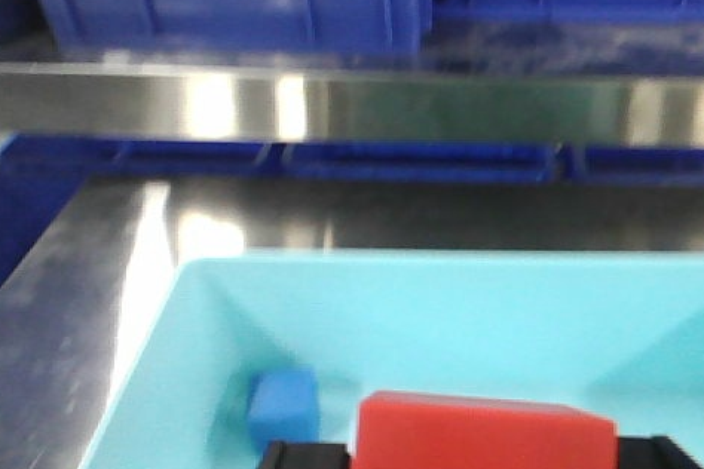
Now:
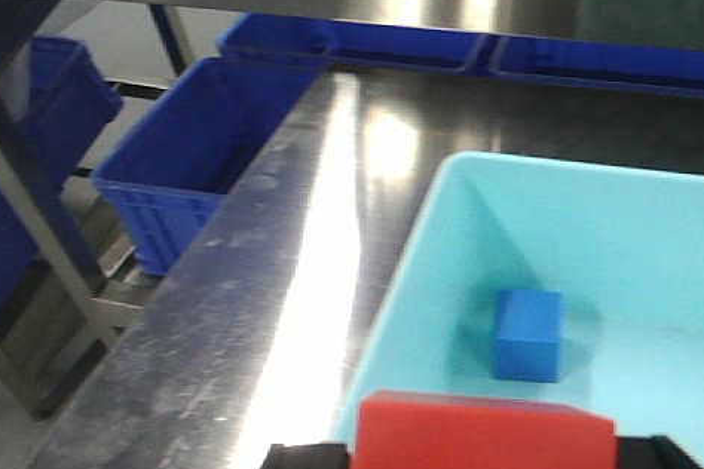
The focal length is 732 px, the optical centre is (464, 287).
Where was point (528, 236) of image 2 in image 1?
[276, 322]
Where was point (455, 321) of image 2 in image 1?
[214, 410]
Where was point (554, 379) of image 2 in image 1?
hidden
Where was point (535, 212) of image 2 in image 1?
[278, 299]
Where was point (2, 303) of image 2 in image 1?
out of view
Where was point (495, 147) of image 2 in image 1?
[261, 241]
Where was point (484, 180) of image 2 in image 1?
[225, 274]
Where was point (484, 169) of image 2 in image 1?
[223, 265]
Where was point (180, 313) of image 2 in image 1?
out of view
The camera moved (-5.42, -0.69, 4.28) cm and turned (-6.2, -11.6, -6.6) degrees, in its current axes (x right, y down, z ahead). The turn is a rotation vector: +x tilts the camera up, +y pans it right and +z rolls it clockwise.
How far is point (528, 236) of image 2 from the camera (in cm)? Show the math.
In image 1: (276, 322)
Lens distortion: small
Without the rotation = (276, 322) rotated by (6.2, 11.6, 6.6) degrees = (430, 230)
Shift in x = 430 - 528 = -98 px
Pixels from centre = 430 - 464 = -34 px
Depth = (focal length · move right - pixels from centre · move ahead) / shift = (732 · (-5.42) - (-34) · 4.28) / (-98) = (-3967.44 - (-145.52)) / (-98) = -3821.92 / (-98) = 39.0 cm
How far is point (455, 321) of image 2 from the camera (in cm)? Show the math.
In image 1: (214, 410)
Lens distortion: small
Without the rotation = (214, 410) rotated by (6.2, 11.6, 6.6) degrees = (365, 306)
Shift in x = 365 - 455 = -90 px
Pixels from centre = 365 - 464 = -99 px
Depth = (focal length · move right - pixels from centre · move ahead) / shift = (732 · (-5.42) - (-99) · 4.28) / (-90) = (-3967.44 - (-423.72)) / (-90) = -3543.72 / (-90) = 39.4 cm
